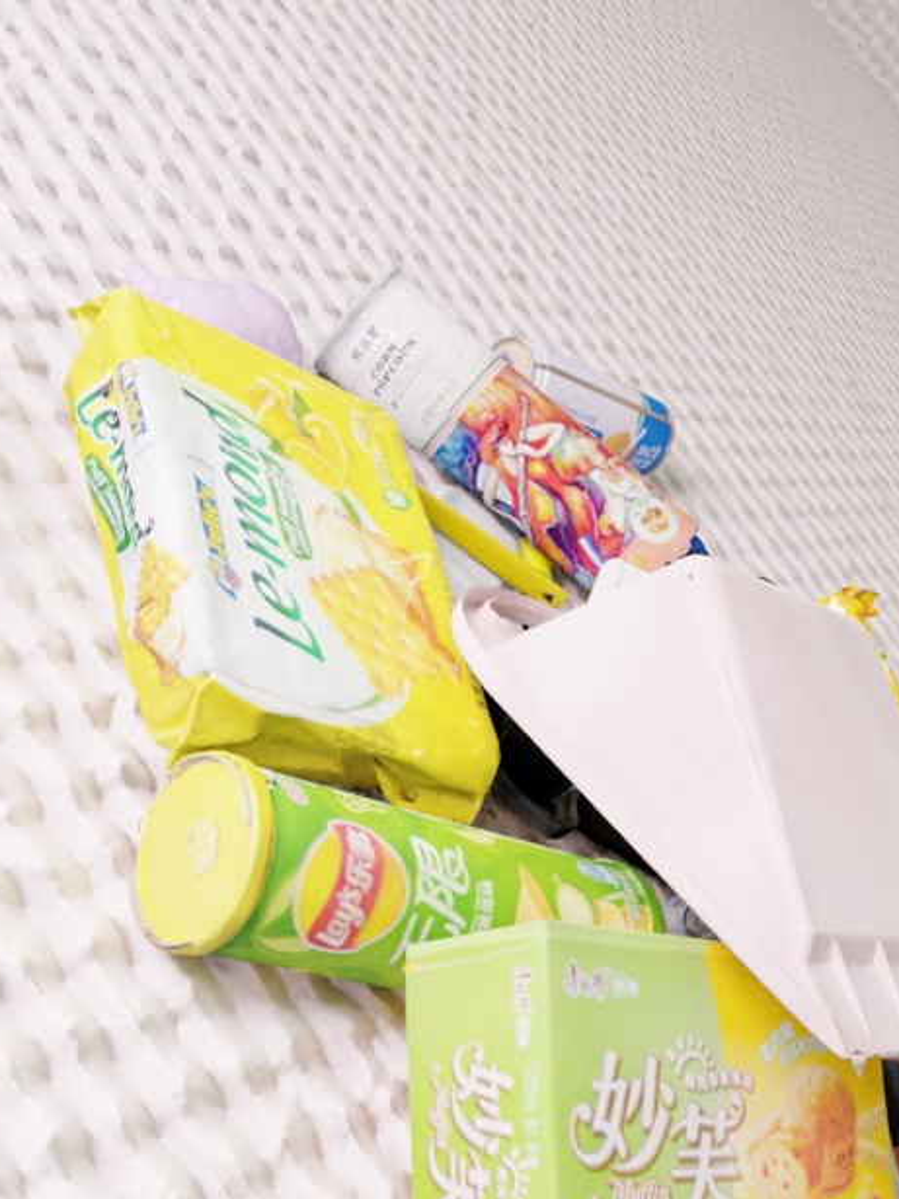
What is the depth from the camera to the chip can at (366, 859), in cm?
68.7
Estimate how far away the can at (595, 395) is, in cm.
111.0
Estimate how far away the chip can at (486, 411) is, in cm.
96.3
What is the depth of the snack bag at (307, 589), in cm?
75.3
